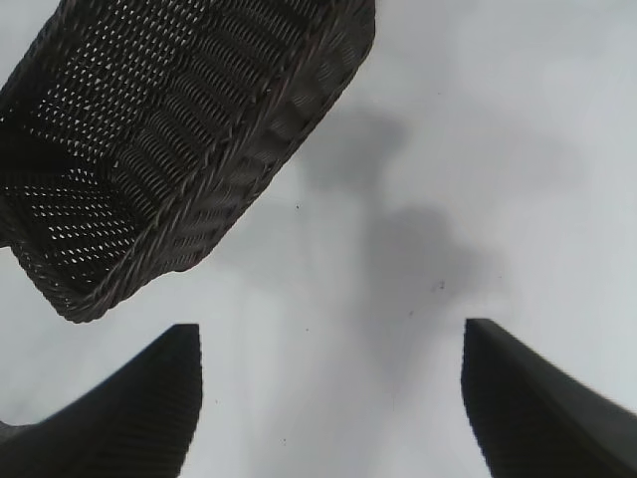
Input: The spot at (x=431, y=296) is how far from the camera in centimetres? Number only.
Output: 30.2
Input: From the viewpoint of this shot, is the spot at (x=374, y=383) under 20 cm away? Answer yes or no.
Output: No
Input: Looking at this photo, what's the depth of the spot at (x=348, y=271) in centimetres? Number only.
Output: 32.6
Input: Length of the straight line joining the spot at (x=496, y=141) and the spot at (x=374, y=383) in centimetres? Number only.
Output: 16.1
Input: So how far away from us is the spot at (x=366, y=403) in this picture in centimetres? Number only.
Output: 30.3
Input: depth of the spot at (x=209, y=459)
(in centimetres) Number only.
Output: 33.5
